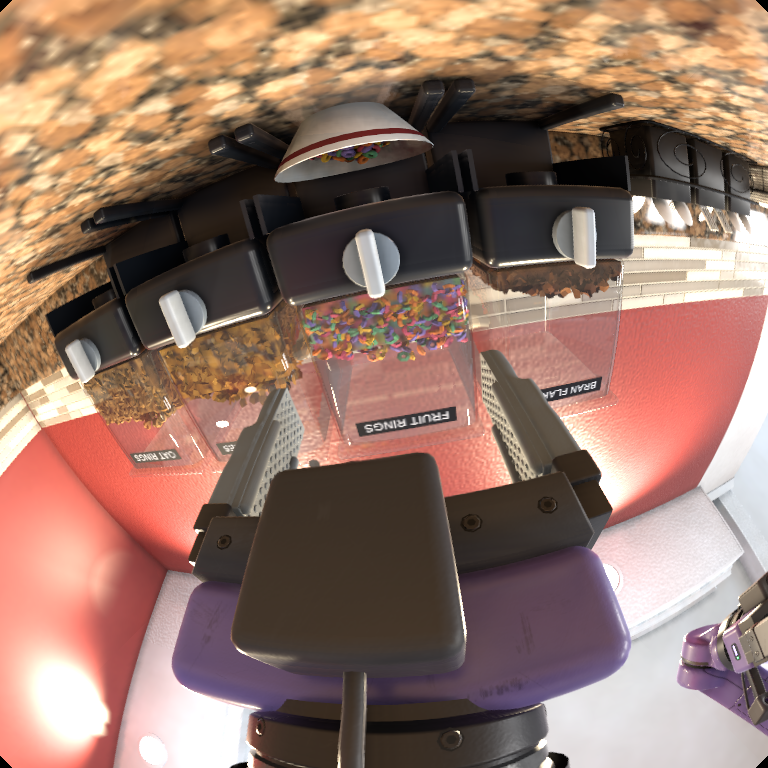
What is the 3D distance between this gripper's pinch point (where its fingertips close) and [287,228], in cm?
15.7

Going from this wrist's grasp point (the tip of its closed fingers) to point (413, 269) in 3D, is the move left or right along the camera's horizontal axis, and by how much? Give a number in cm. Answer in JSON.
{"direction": "right", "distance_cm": 2.1}

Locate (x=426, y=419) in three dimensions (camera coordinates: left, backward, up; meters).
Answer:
(-0.042, -0.314, -0.035)

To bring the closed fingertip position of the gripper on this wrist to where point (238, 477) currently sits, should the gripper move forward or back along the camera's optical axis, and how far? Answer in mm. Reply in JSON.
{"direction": "back", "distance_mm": 55}

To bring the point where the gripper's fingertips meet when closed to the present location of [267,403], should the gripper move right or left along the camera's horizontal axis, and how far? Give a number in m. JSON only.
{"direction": "left", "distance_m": 0.056}

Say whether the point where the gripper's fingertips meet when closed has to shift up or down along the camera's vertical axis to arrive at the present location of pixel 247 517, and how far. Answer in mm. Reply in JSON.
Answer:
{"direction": "down", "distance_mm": 31}

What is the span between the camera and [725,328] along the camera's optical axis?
1.623 feet

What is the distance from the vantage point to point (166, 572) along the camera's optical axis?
1.059 m

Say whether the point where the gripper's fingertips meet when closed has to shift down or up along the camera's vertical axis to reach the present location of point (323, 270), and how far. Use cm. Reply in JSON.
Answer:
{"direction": "up", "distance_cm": 9.1}

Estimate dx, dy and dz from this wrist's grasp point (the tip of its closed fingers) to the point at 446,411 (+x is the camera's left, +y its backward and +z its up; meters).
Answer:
(-0.060, -0.151, -0.022)

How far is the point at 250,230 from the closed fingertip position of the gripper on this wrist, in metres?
0.179

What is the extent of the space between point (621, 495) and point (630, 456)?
0.653ft

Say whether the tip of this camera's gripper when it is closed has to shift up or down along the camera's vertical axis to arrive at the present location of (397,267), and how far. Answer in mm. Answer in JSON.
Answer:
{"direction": "up", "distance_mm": 90}

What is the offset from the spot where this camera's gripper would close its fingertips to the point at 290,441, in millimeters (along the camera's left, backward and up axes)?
(45, 12, -23)

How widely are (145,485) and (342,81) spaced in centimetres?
103.7

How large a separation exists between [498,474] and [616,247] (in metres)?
0.593

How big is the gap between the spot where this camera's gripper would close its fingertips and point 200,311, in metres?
0.188

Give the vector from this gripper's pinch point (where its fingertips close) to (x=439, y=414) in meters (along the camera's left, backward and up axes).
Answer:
(-0.053, -0.153, -0.025)

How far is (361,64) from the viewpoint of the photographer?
0.402 feet

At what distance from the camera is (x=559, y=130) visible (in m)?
0.319
